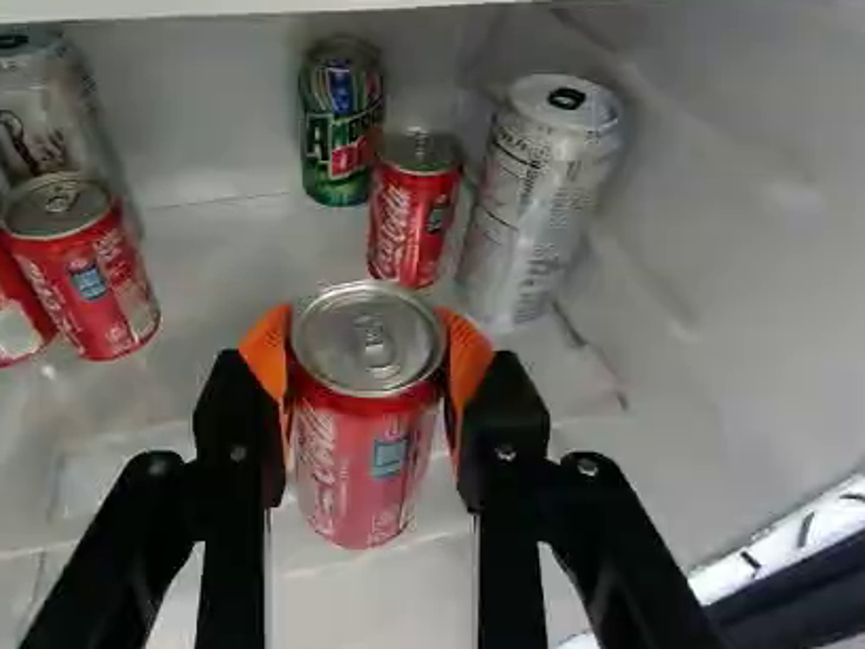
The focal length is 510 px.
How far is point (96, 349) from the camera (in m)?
0.295
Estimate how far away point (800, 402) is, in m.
0.201
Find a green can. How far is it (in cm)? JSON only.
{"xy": [343, 125], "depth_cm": 36.7}
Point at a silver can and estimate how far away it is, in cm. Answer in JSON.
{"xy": [34, 106], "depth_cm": 26.9}
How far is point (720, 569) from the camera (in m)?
0.273
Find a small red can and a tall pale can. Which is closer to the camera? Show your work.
Small red can: pixel (413, 214), depth ≈ 31.4 cm
Tall pale can: pixel (538, 204), depth ≈ 25.8 cm
Depths: 25.8 < 31.4
Closer to the camera: tall pale can
